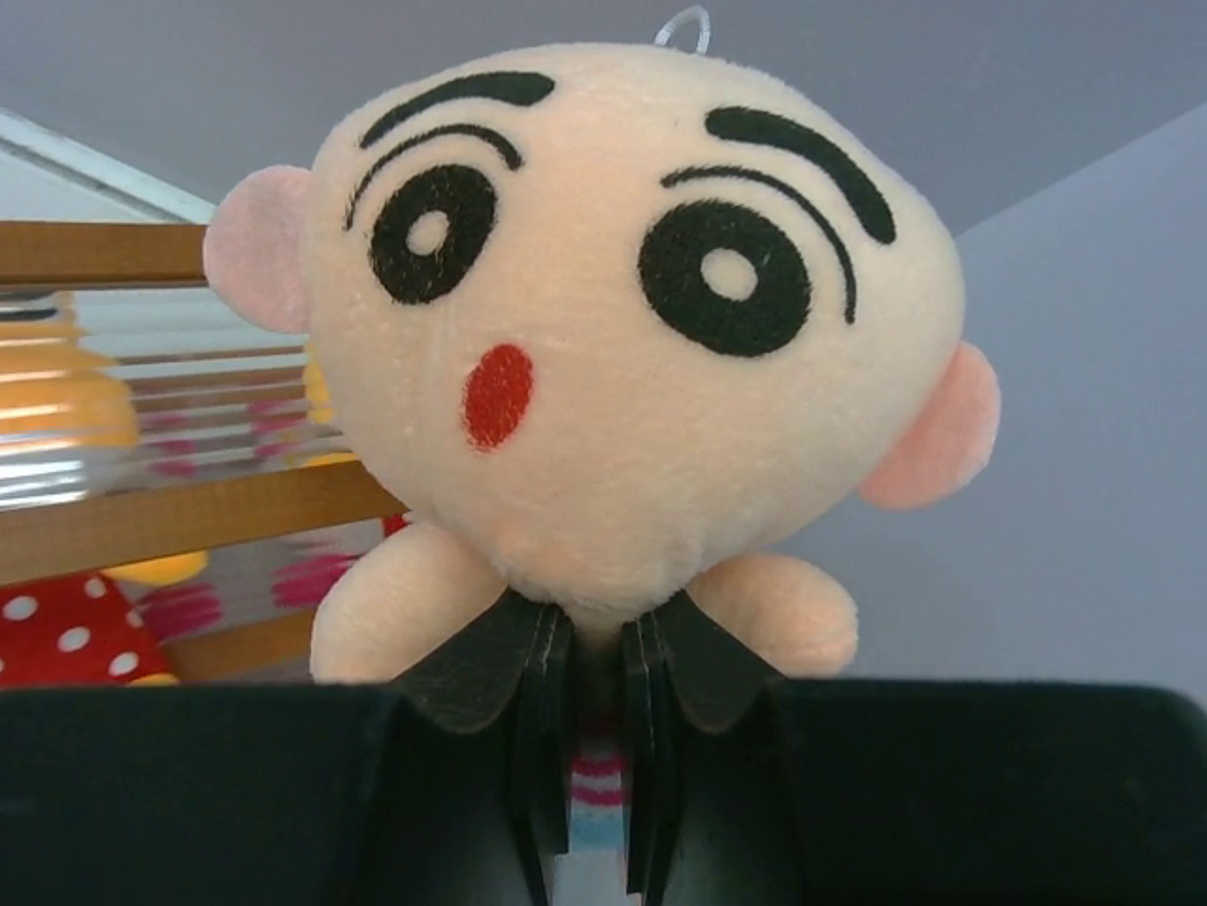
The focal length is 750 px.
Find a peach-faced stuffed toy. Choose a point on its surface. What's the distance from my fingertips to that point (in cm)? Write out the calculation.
Where the fingertips would meet: pixel (585, 544), depth ≈ 14.9 cm
Peach-faced stuffed toy: pixel (627, 312), depth ≈ 9.0 cm
Ahead = object depth - fingertip depth = 9.0 - 14.9 = -5.9 cm
Right of the fingertips ≈ 0.6 cm
Down from the fingertips ≈ -3.6 cm
Total distance = √(ahead² + right² + down²) = √((-5.9)² + 0.6² + (-3.6)²) = 6.9 cm
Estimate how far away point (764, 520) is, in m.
0.097
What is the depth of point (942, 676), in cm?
35.2
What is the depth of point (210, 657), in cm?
32.7
